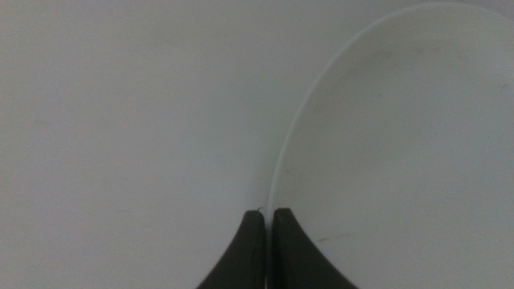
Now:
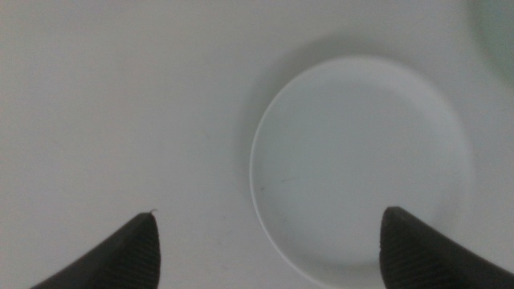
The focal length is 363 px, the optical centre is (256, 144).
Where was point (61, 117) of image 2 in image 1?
[69, 90]
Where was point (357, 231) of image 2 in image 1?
out of view
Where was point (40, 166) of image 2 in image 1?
[29, 148]
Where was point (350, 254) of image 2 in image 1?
out of view
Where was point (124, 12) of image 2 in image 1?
out of view
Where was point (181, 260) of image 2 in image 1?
out of view
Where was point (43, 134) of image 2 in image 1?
[42, 107]
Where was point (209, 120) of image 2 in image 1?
[253, 134]
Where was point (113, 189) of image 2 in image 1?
[117, 197]
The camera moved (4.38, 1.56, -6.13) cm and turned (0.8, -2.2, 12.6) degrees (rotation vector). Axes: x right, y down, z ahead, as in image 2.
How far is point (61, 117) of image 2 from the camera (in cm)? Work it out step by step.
Same point in image 1: (69, 90)
Lens distortion: small
Without the rotation = (69, 90) rotated by (-0.8, 2.2, -12.6) degrees = (80, 136)
Parallax in x = 80 - 61 = 19 px
Pixels from centre = 80 - 256 = -176 px
Depth = (focal length * move right - pixels from centre * move ahead) / parallax = (363 * 4.38 - (-176) * (-6.13)) / 19 = (1589.94 - 1078.88) / 19 = 511.06 / 19 = 26.9 cm
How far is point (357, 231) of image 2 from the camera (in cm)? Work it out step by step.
Same point in image 1: out of view, so can't triangulate
Depth by eye: about 30.3 cm
